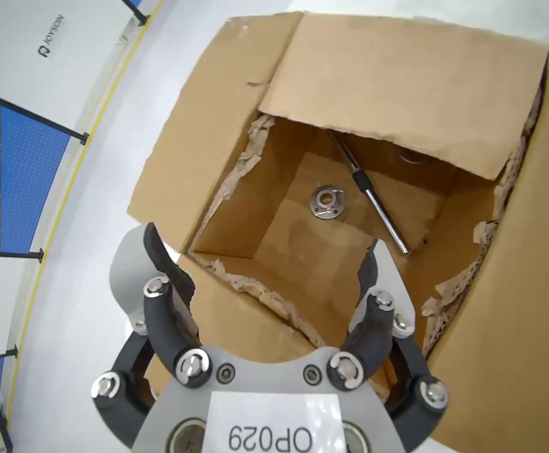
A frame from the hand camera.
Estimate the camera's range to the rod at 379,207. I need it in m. That's 0.288 m.
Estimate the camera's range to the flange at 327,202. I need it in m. That's 0.331 m.
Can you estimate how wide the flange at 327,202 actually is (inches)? Close to 2.2 in.
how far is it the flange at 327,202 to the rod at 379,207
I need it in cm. Somewhere around 7.6 cm.
